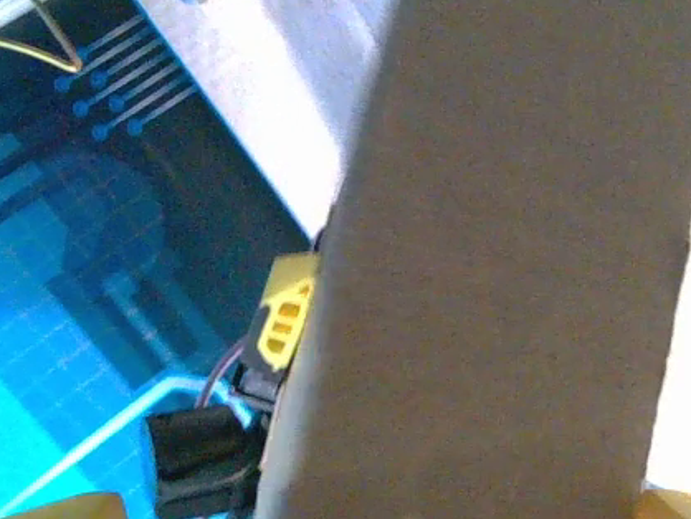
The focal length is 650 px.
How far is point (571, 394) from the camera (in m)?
0.09
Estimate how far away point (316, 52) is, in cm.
41.2
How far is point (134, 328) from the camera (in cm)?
83.5
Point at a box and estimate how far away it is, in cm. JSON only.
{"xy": [500, 295], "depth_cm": 9.3}
